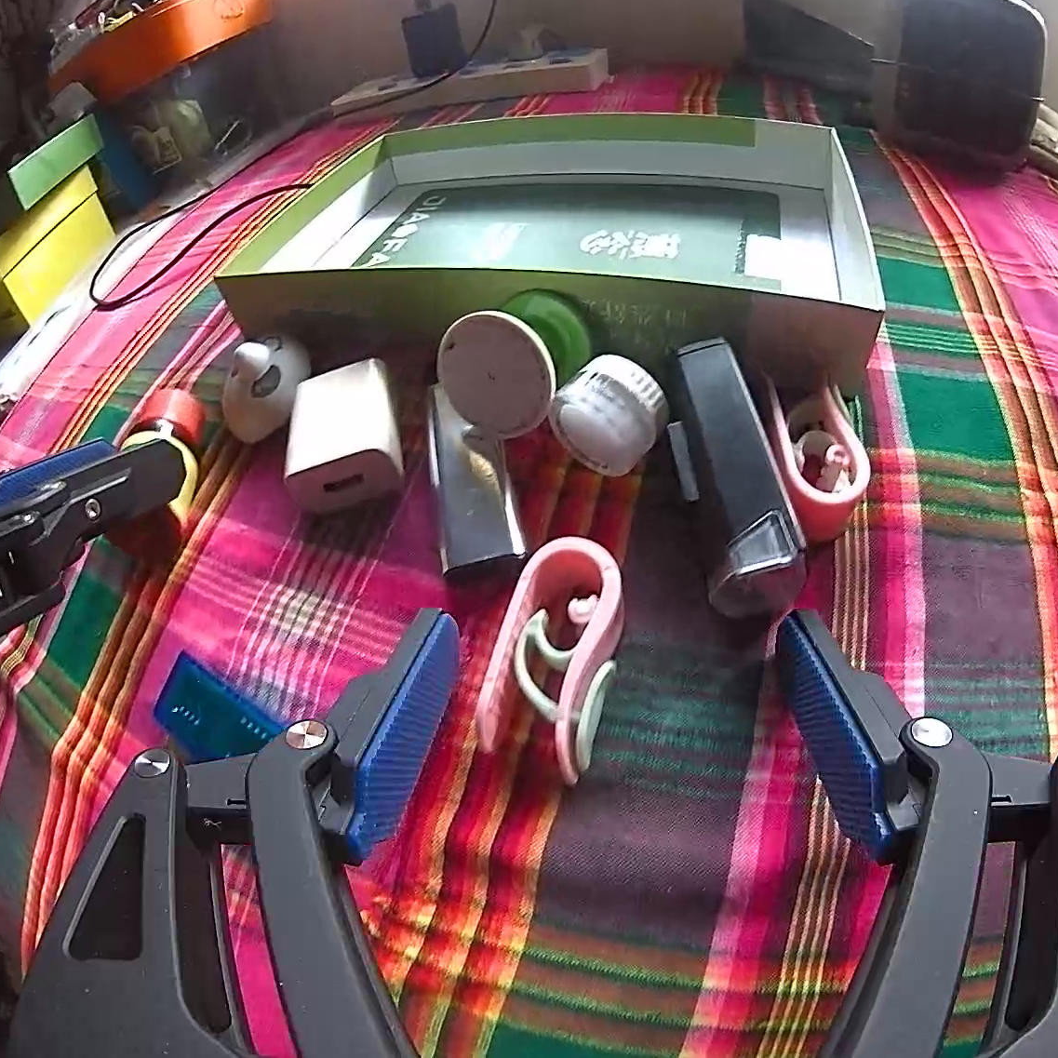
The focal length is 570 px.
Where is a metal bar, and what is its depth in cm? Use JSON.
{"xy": [477, 501], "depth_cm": 14.2}
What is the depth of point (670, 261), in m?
0.21
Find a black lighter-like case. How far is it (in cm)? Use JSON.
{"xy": [738, 473], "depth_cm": 12.1}
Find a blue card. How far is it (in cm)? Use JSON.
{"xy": [207, 715], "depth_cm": 10.4}
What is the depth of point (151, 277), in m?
0.29
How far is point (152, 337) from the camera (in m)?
0.23
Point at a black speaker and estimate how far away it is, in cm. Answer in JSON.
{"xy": [961, 63], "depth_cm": 23.8}
